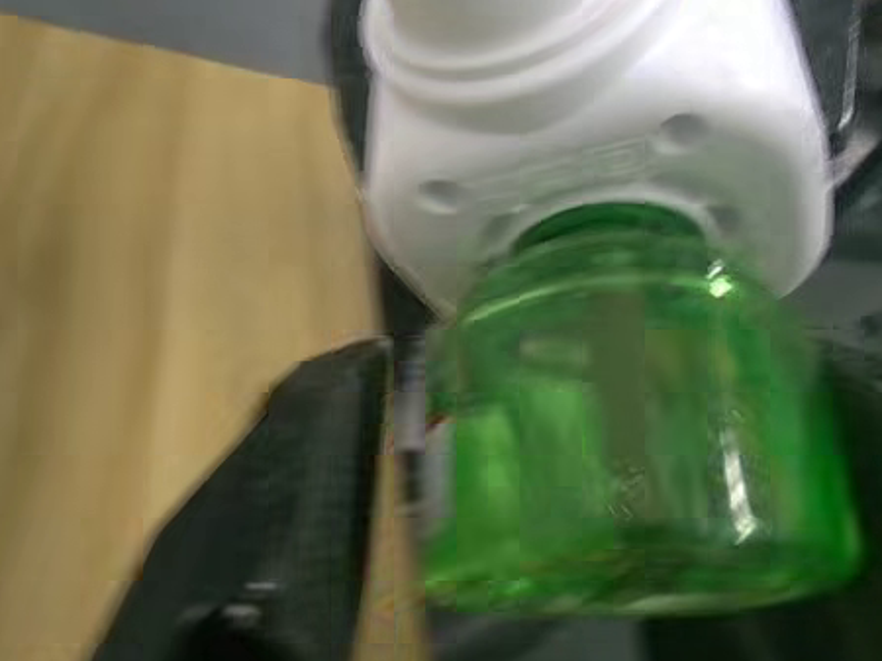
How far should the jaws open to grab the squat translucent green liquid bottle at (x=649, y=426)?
Approx. 3.9cm
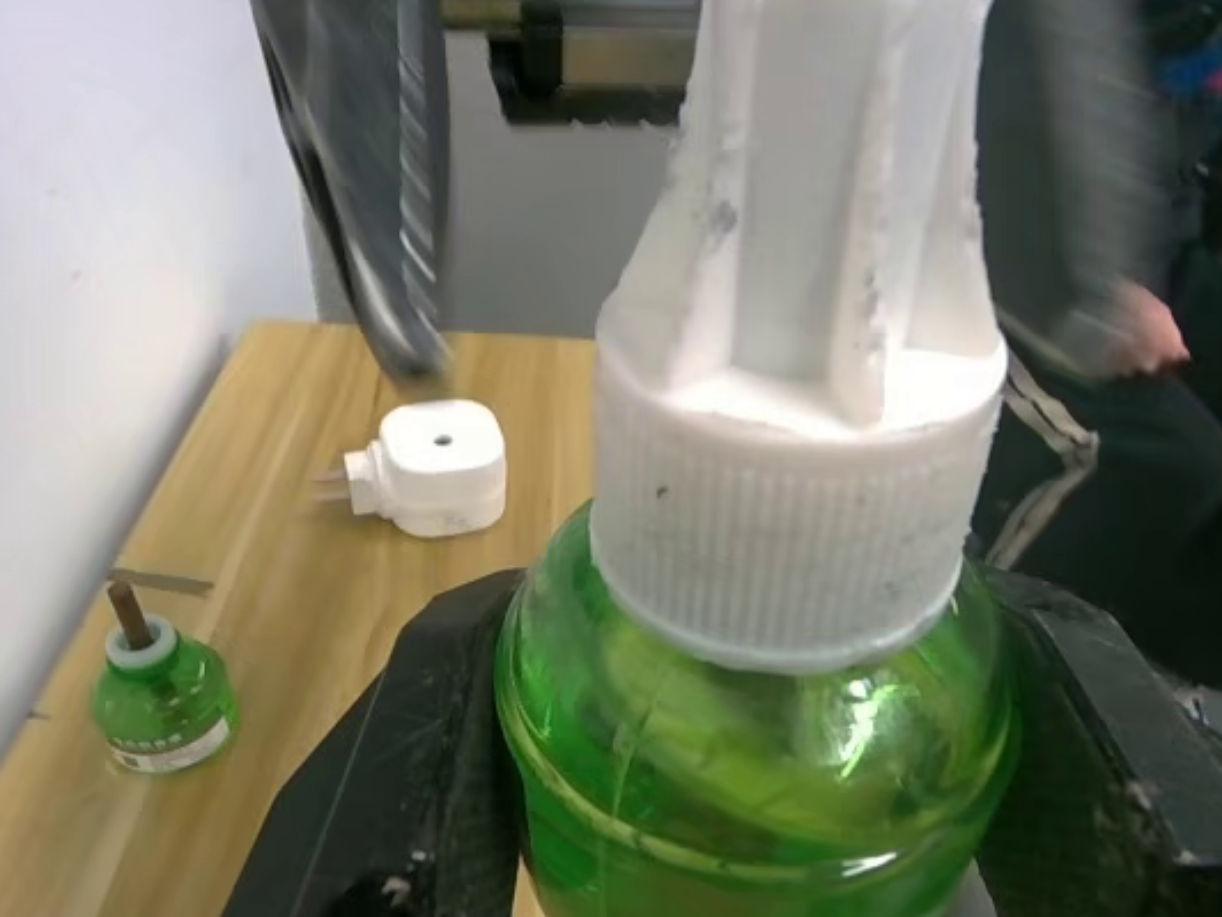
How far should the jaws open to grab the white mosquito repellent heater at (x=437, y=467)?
Approx. 6.7cm
